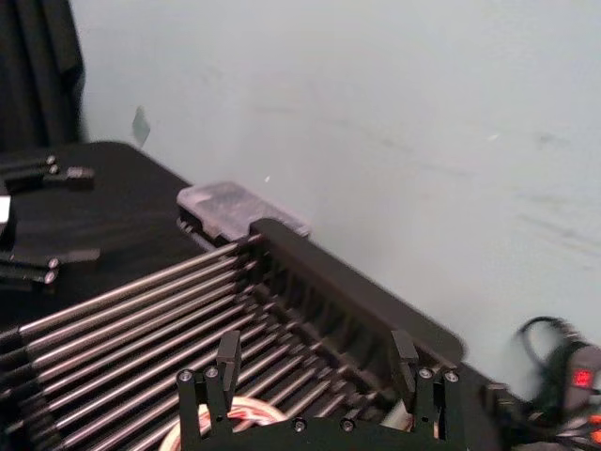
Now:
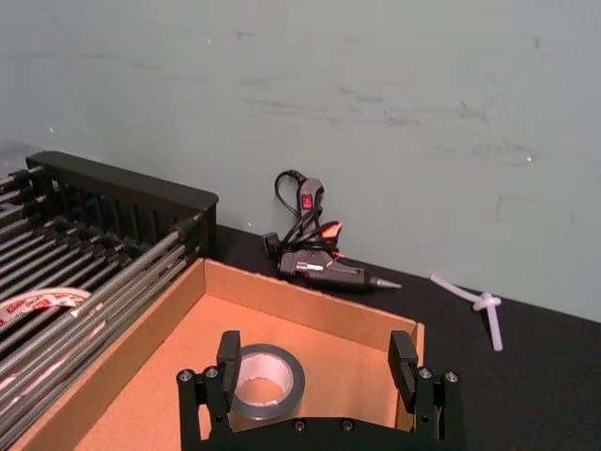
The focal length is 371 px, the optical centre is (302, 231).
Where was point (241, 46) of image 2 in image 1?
[541, 153]
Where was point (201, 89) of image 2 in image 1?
[457, 187]
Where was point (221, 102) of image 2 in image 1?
[480, 209]
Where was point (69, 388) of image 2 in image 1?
out of view
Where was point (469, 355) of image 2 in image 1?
out of view
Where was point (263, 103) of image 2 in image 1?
[546, 227]
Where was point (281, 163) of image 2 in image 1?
[543, 304]
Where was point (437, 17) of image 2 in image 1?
out of view
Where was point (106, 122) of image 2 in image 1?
[326, 188]
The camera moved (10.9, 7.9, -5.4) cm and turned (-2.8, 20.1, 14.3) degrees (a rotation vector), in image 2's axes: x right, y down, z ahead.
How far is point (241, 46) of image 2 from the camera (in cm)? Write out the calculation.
Same point in image 1: (541, 153)
Lens distortion: small
With the camera's turn undone = (541, 153) rotated by (2.8, -20.1, -14.3) degrees = (364, 110)
Disparity in x = 364 - 241 = 123 px
Pixels from centre = 364 - 302 = 62 px
Depth = (focal length · move right - pixels from centre · move ahead) / disparity = (371 · 10.9 - 62 · (-5.4)) / 123 = (4043.9 - (-334.8)) / 123 = 4378.7 / 123 = 35.6 cm
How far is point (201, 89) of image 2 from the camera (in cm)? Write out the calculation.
Same point in image 1: (457, 187)
Lens distortion: small
With the camera's turn undone = (457, 187) rotated by (2.8, -20.1, -14.3) degrees = (304, 153)
Disparity in x = 304 - 201 = 103 px
Pixels from centre = 304 - 302 = 2 px
Depth = (focal length · move right - pixels from centre · move ahead) / disparity = (371 · 10.9 - 2 · (-5.4)) / 103 = (4043.9 - (-10.8)) / 103 = 4054.7 / 103 = 39.4 cm
